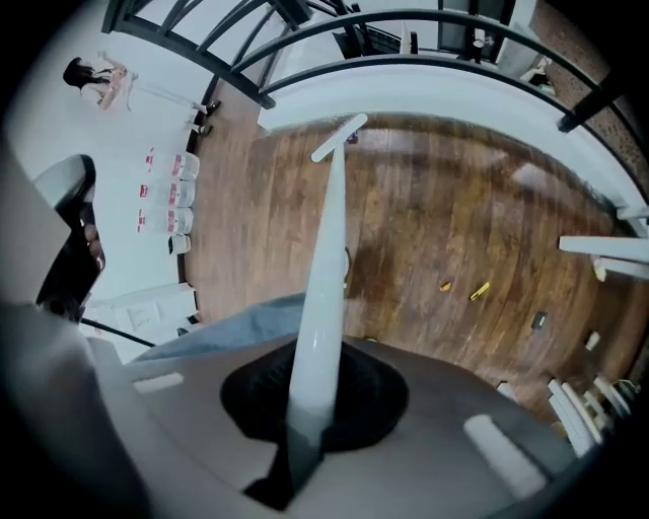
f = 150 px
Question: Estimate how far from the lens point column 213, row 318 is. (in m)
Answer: 1.294 metres

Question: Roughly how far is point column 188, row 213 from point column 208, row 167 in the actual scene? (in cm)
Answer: 51.0 centimetres

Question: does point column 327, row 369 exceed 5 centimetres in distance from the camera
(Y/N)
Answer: Y

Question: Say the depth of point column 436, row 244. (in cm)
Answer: 49.4 centimetres

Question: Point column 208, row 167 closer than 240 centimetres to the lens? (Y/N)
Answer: Y

